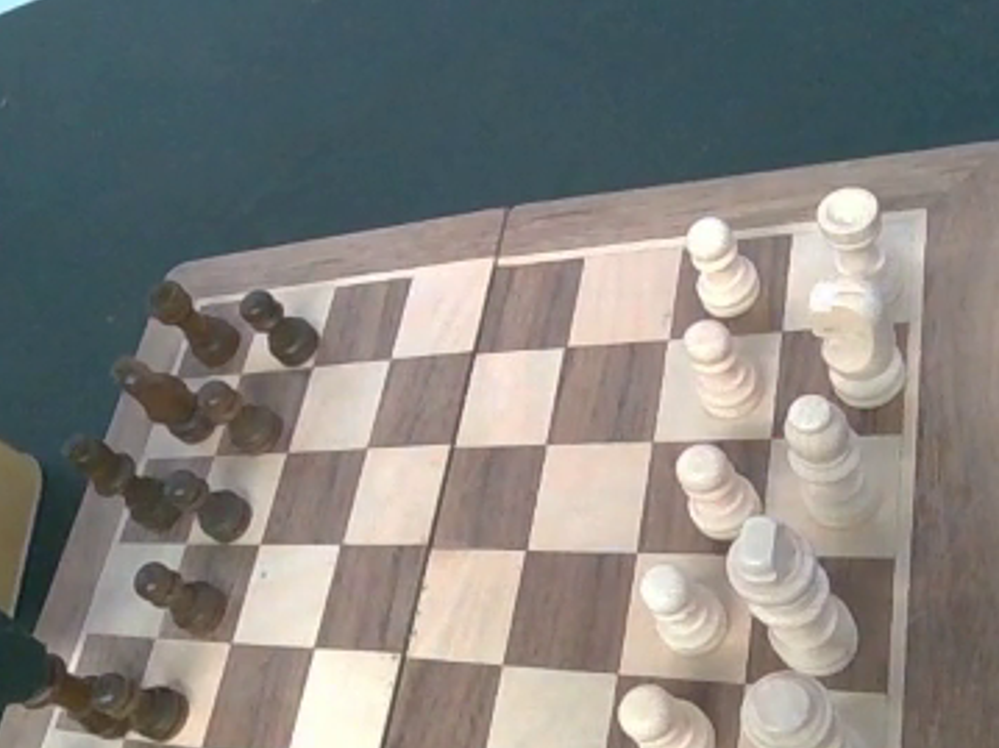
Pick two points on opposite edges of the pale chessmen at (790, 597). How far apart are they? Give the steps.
Actual size: about 1.5 cm
Endpoints: (758, 619), (825, 575)
Size in pixels = sqrt((825 - 758)^2 + (619 - 575)^2) = 80 px
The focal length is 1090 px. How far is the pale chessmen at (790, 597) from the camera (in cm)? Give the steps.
Depth = focal length * actual size / size in pixels = 1090 * 1.5 / 80 = 20.4 cm
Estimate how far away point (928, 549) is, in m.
0.234
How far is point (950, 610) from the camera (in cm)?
22.6
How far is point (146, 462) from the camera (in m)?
0.364
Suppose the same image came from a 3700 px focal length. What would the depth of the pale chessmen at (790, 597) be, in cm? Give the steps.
Depth = focal length * actual size / size in pixels = 3700 * 1.5 / 80 = 69.4 cm
